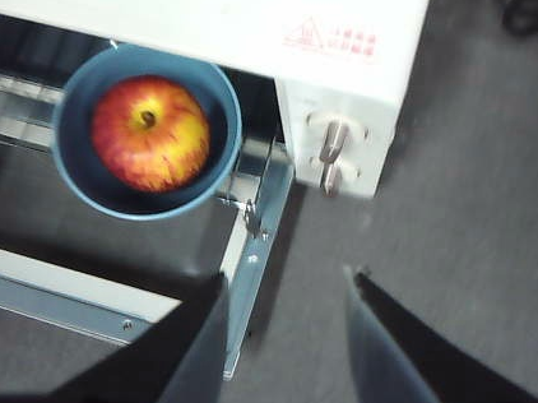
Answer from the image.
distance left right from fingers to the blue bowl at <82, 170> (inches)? left 5.2 in
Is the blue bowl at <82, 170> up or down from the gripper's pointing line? down
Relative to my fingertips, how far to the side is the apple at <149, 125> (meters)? left 0.087 m
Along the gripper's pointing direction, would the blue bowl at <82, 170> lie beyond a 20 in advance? no
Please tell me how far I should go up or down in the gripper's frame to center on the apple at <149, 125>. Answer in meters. down 0.027 m
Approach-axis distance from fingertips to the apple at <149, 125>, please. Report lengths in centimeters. 22.7 cm
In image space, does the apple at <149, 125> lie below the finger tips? no
